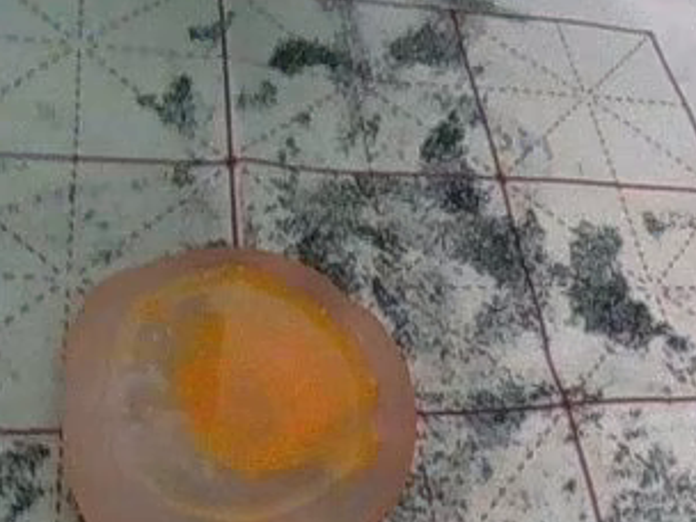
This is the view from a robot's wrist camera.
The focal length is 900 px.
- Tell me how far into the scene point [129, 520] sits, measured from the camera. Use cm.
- The depth is 22.9 cm.
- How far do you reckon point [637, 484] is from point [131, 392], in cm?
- roughly 15.1 cm
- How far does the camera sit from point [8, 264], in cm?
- 28.3 cm.
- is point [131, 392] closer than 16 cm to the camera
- No
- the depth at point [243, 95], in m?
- Looks like 0.345 m.
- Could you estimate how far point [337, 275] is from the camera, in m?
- The camera is 0.301 m from point [337, 275].
